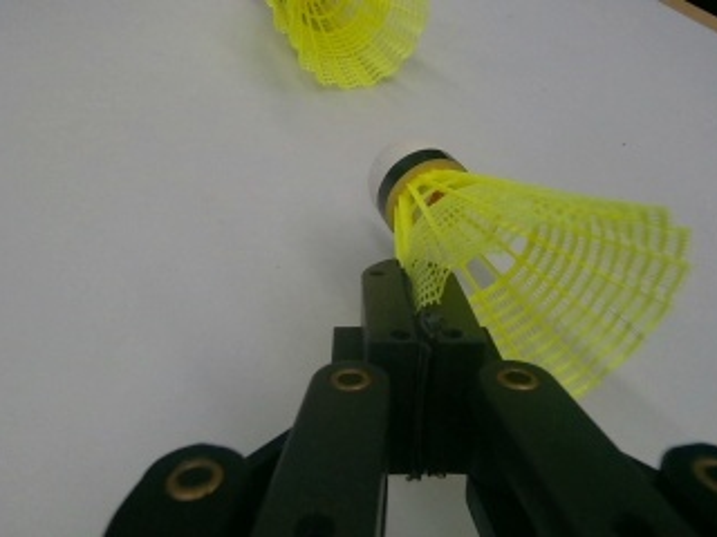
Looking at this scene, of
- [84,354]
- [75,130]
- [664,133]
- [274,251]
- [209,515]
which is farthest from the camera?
[664,133]

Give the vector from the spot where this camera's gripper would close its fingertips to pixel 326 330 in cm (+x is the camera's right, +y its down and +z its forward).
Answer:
(-1.9, 1.2, 3.1)

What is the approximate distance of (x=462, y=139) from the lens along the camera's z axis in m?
0.209

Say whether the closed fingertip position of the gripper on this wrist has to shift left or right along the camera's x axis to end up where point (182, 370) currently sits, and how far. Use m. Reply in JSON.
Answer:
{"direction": "left", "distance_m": 0.056}

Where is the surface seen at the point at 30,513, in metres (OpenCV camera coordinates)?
(-0.071, 0.053, 0.105)

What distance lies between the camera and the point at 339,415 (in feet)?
0.208

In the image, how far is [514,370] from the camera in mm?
73

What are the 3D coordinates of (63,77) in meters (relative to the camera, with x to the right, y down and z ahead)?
(-0.119, -0.077, 0.196)

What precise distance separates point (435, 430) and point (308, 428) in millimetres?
26

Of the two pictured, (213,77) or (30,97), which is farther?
(213,77)

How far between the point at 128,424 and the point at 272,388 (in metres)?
0.036

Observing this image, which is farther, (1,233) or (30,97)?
(30,97)

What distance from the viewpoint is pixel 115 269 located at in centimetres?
14.5

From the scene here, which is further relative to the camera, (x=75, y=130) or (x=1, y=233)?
(x=75, y=130)

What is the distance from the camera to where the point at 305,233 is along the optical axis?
0.540ft

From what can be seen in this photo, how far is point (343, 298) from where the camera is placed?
0.151m

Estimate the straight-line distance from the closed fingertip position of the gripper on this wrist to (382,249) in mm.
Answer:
54

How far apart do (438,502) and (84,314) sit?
107mm

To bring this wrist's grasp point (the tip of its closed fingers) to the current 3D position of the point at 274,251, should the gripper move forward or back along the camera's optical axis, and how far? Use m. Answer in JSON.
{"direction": "forward", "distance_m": 0.045}

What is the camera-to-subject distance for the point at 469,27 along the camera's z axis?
27.4cm

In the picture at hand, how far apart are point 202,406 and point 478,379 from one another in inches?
3.18

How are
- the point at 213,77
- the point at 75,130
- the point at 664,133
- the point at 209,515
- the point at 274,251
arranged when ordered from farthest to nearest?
the point at 664,133 > the point at 213,77 > the point at 75,130 > the point at 274,251 > the point at 209,515

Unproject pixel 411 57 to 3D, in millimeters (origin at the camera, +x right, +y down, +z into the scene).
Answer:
(27, -107, 245)

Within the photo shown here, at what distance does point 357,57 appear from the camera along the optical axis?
22.7cm

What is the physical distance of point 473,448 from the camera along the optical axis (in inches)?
3.02

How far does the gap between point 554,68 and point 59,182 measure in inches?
9.52

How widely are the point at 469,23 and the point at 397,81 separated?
0.279 ft
